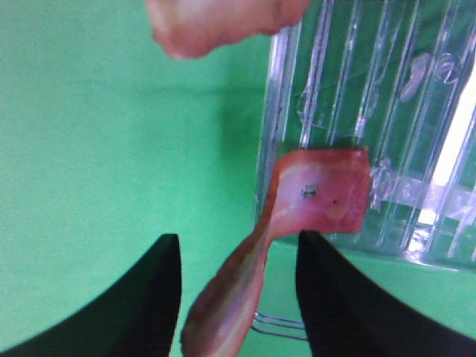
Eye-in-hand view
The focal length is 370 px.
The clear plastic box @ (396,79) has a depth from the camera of 0.148m.
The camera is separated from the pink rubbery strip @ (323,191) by 0.167m.
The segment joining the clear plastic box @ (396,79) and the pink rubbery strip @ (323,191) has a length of 0.056m.
